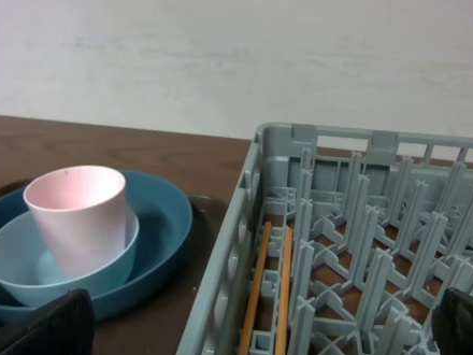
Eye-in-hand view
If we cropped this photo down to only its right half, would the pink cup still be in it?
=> No
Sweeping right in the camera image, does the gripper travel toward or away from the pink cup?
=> Away from
